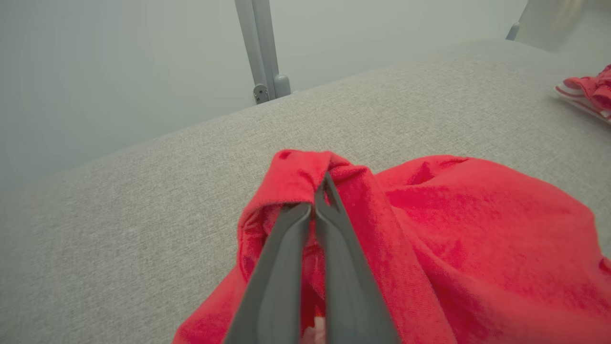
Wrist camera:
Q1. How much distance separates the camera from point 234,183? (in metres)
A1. Around 0.198 m

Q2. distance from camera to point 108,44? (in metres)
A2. Around 0.391 m

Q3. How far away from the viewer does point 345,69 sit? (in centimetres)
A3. Around 64.6 cm

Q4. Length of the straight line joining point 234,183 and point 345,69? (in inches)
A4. Around 21.9 in

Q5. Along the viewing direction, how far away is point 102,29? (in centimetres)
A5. Around 37.4 cm

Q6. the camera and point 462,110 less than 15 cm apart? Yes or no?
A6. No

